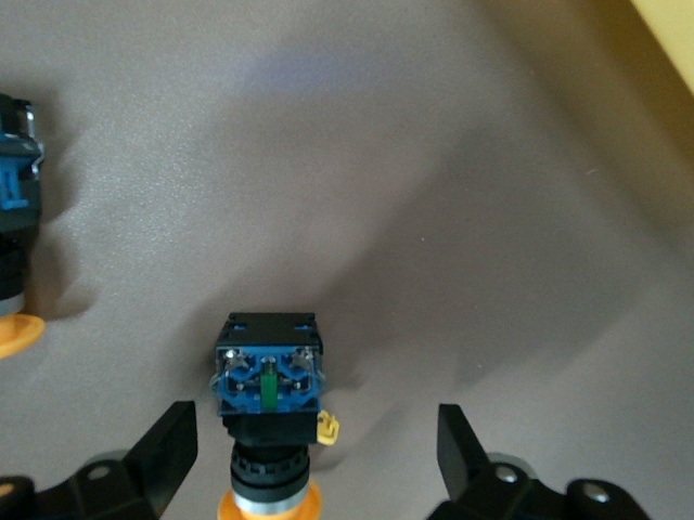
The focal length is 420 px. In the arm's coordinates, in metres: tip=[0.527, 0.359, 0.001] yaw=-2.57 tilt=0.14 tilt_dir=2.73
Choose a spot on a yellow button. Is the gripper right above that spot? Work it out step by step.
Yellow button: at (267, 417)
Going straight down, the gripper lands at: (322, 414)
Offset right in the picture ≈ -0.018 m
Offset up in the picture ≈ 0.014 m
Picture right, in the arm's axes = (cos(yaw), sin(yaw)) = (cos(-2.57), sin(-2.57)) = (-0.841, -0.541)
Picture up, in the arm's axes = (-sin(yaw), cos(yaw)) = (0.541, -0.841)
Move = offset right × picture right + offset up × picture up = -0.018 × (-0.841, -0.541) + 0.014 × (0.541, -0.841) = (0.023, -0.002) m
Goal = tip + move = (0.527, 0.359) + (0.023, -0.002) = (0.550, 0.357) m
Length of the move = √(0.023² + (-0.002)²) = 0.023 m
Lined up (within 0.02 m)? 0.023 ≥ 0.02, so no
